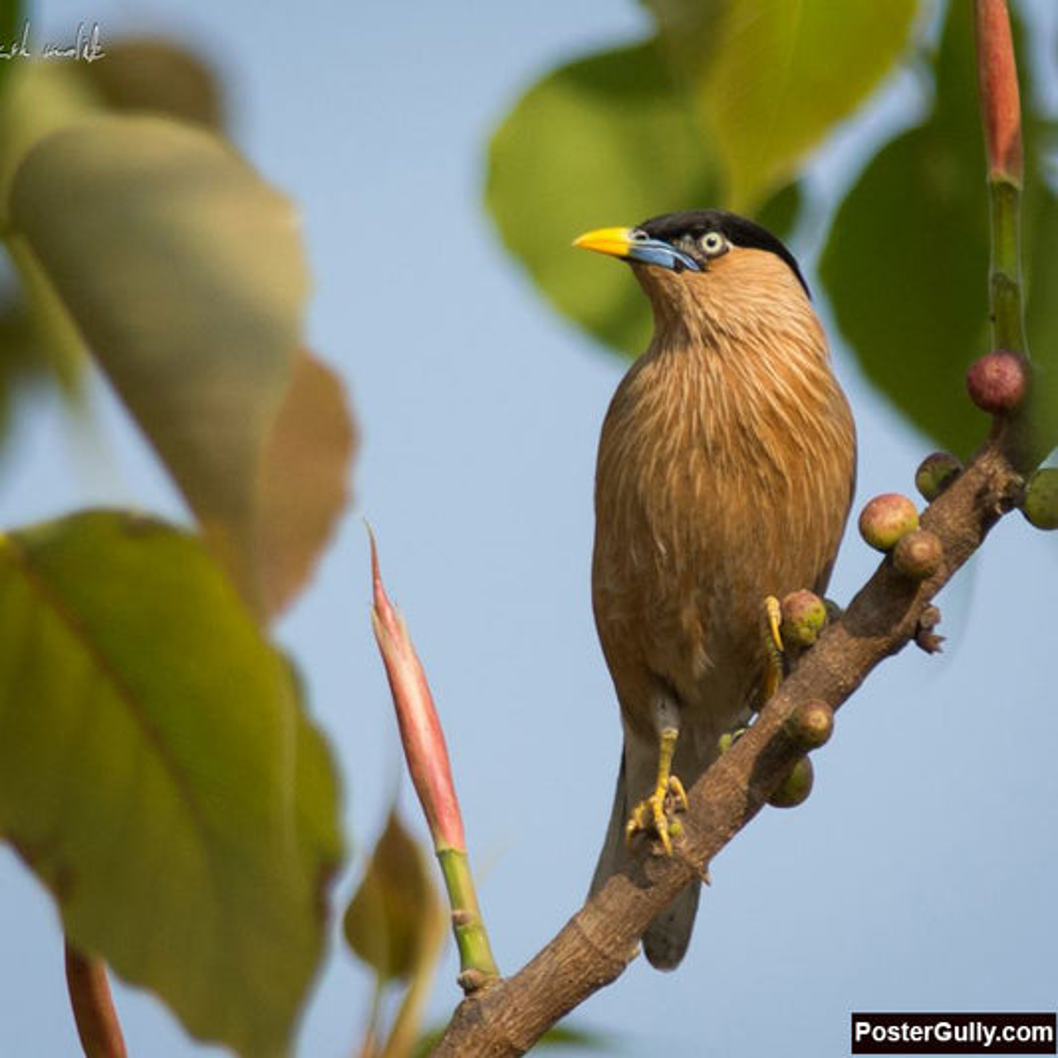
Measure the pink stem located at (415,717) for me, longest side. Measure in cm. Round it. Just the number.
8

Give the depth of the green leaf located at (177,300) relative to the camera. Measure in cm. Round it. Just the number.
37

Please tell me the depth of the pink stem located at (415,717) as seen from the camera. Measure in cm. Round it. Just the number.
50

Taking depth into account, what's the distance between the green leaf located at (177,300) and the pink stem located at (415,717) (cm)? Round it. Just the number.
16

